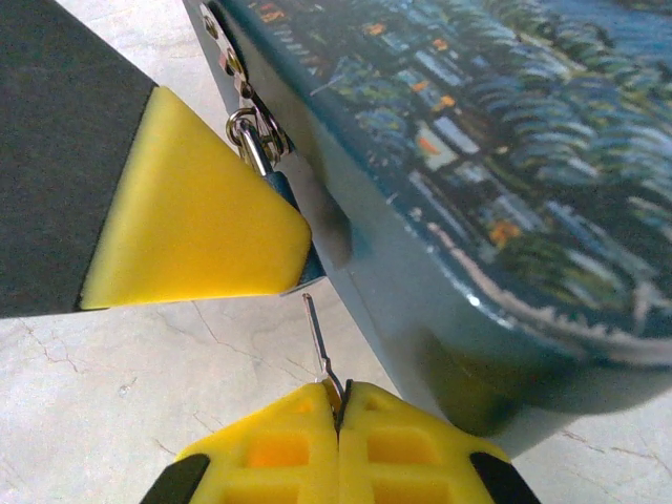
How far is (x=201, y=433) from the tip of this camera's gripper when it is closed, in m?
0.10

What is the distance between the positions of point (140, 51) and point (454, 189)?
0.34 metres

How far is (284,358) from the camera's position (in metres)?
0.17

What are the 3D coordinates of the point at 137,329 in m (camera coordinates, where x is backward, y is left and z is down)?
(-0.205, 0.097, 0.038)

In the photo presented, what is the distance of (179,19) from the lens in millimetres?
298

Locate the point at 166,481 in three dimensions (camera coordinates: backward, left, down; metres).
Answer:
(-0.058, 0.023, 0.032)

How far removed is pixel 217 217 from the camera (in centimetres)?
6.7

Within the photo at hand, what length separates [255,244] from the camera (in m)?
0.07

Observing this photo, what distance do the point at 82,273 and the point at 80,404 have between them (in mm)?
186

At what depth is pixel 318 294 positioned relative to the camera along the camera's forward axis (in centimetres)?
17.3

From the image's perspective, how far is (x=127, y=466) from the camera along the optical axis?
0.18 m

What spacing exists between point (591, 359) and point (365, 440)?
1.80 inches

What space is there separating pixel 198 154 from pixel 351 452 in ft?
0.17

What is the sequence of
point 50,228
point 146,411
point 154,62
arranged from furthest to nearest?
point 154,62, point 146,411, point 50,228

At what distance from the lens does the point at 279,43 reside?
0.216 ft

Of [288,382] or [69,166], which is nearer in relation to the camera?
[69,166]

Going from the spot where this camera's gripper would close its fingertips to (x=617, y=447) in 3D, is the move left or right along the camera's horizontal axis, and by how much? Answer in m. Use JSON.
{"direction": "right", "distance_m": 0.081}

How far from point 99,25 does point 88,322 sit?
268 mm

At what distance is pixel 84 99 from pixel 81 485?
7.74 inches

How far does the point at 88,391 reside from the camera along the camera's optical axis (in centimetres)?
20.3

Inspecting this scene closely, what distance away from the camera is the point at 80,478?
0.610 feet

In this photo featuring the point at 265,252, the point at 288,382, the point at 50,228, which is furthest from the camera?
the point at 288,382

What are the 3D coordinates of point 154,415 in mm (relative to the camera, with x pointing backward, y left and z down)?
(-183, 79, 72)

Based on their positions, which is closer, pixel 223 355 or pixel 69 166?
pixel 69 166

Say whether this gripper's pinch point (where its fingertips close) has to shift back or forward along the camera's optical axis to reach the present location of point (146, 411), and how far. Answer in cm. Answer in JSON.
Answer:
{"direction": "forward", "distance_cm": 9.3}

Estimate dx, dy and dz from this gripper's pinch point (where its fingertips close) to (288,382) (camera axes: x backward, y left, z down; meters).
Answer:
(-0.071, 0.019, 0.016)

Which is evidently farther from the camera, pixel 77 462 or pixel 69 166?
pixel 77 462
